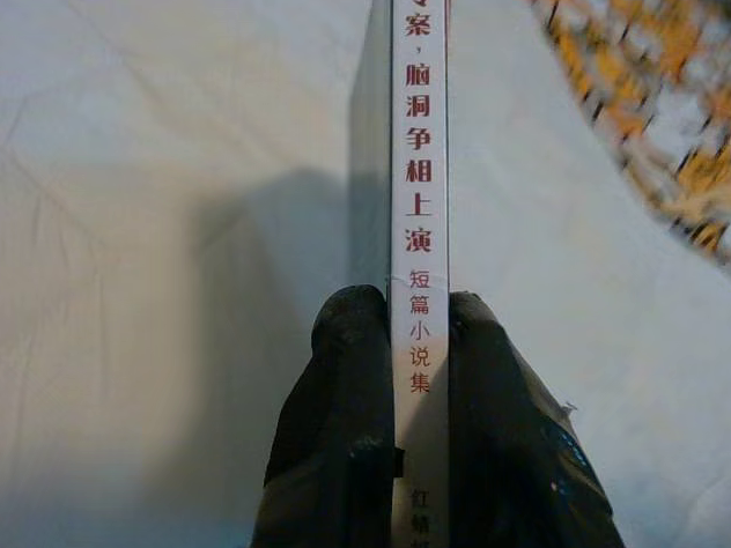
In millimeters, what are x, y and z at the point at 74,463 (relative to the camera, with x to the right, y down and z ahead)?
(-102, 66, 165)

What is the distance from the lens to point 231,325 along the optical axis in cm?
21.3

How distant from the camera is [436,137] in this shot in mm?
83

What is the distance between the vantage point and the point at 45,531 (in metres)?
0.15

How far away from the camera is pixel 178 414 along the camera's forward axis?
0.614 ft

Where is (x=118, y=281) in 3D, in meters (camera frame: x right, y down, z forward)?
(-0.104, 0.003, 0.200)

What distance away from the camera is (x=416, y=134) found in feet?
0.27

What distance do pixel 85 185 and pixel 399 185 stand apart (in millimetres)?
188

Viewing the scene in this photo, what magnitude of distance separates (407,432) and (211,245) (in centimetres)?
17.8

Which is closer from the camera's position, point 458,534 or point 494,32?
point 458,534

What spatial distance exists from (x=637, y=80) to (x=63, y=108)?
2.162 feet

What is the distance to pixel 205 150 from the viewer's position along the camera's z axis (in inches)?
10.01

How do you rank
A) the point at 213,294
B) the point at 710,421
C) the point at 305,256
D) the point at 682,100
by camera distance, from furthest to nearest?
the point at 682,100
the point at 710,421
the point at 305,256
the point at 213,294

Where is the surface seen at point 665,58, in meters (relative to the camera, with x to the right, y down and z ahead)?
(0.456, -0.328, 0.714)

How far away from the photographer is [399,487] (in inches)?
2.80

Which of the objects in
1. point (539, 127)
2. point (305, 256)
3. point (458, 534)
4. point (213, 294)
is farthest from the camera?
point (539, 127)

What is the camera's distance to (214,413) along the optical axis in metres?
0.19

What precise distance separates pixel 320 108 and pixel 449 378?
28.0 centimetres

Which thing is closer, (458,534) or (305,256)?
(458,534)

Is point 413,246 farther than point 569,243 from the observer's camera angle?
No

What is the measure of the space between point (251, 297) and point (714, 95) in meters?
0.81

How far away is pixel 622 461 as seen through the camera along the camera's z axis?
0.30 metres

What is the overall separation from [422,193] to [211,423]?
0.15m
